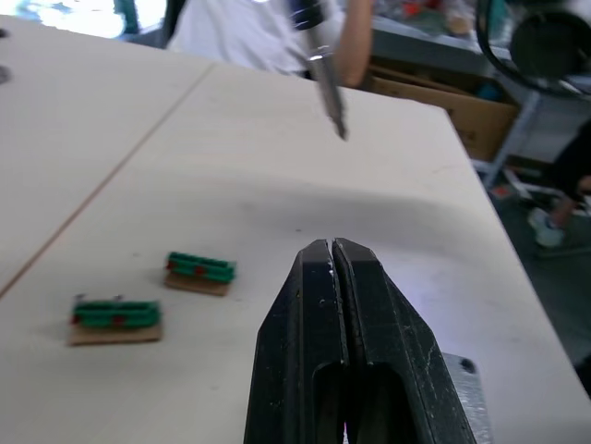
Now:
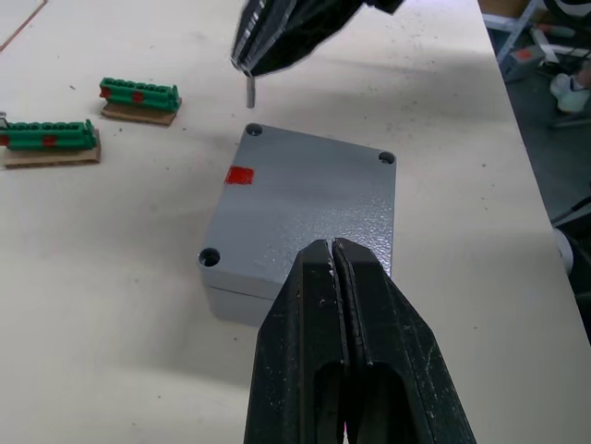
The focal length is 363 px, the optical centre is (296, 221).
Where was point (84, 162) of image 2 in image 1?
[146, 340]
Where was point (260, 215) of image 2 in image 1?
hidden
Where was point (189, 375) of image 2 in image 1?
out of view
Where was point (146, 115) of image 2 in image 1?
[204, 287]
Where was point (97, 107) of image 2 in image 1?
[160, 278]
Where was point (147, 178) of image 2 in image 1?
[207, 357]
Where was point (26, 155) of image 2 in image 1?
[92, 333]
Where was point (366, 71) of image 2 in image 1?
[395, 242]
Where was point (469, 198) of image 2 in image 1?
[512, 377]
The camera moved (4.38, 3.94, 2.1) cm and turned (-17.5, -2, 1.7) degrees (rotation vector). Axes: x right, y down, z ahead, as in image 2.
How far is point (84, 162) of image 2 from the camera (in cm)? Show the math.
Same point in image 1: (146, 340)
Lens distortion: small
With the camera's turn undone = (146, 340) rotated by (17.5, 2, -1.7) degrees = (170, 228)
Disparity in x = 170 − 84 = 86 px
Pixels from centre = 170 − 296 = -126 px
Depth = (focal length × move right − pixels from centre × move ahead) / disparity = (363 × 4.38 − (-126) × 2.1) / 86 = (1589.94 − (-264.6)) / 86 = 1854.54 / 86 = 21.6 cm
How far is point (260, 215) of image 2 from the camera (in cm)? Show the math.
Same point in image 1: hidden, so can't triangulate
Depth by eye ≈ 14.2 cm
